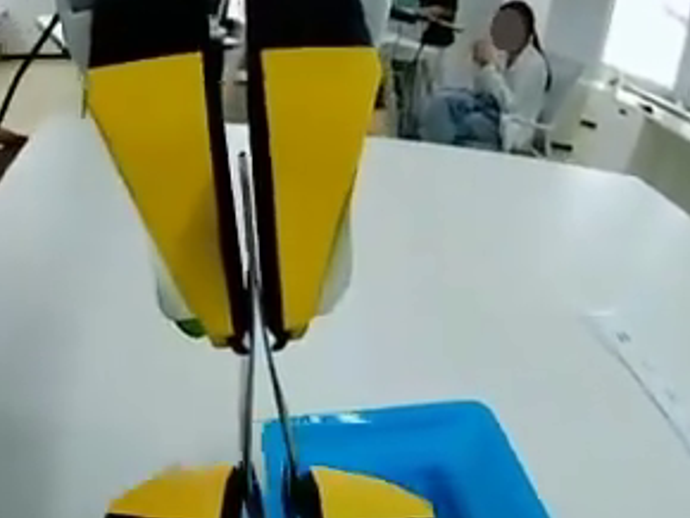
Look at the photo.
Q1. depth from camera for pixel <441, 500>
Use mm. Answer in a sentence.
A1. The photo places pixel <441, 500> at a depth of 254 mm.

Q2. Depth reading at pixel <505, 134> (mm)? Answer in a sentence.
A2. The depth of pixel <505, 134> is 2217 mm.

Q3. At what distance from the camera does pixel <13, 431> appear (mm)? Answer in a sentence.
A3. Pixel <13, 431> lies at roughly 220 mm from the camera.

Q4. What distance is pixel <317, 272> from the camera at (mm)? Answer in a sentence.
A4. Seen from the camera, pixel <317, 272> lies at a depth of 73 mm.

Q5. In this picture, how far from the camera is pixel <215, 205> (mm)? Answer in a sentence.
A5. The z-distance from the camera to pixel <215, 205> is 71 mm.

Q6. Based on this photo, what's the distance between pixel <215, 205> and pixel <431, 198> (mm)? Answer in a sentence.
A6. As the crow flies, pixel <215, 205> to pixel <431, 198> is 567 mm.

